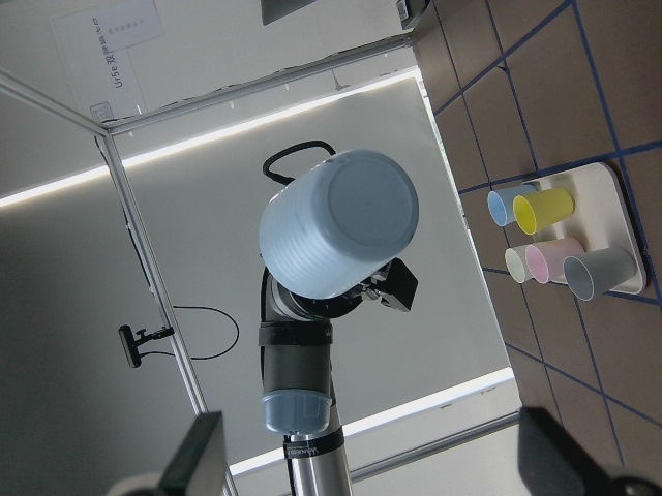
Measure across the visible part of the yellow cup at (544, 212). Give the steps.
Physical span ≈ 6.4 cm
Opposite edges: (540, 191), (548, 226)
Span in pixels = sqrt((548 - 540)^2 + (226 - 191)^2) = 36 px
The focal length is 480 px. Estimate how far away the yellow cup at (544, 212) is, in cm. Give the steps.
Depth = focal length * physical span / span in pixels = 480 * 6.4 / 36 = 85.3 cm
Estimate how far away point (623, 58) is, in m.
0.649
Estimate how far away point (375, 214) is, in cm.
26.2
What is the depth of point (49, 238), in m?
2.453
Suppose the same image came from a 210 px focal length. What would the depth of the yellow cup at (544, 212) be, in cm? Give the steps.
Depth = focal length * physical span / span in pixels = 210 * 6.4 / 36 = 37.3 cm
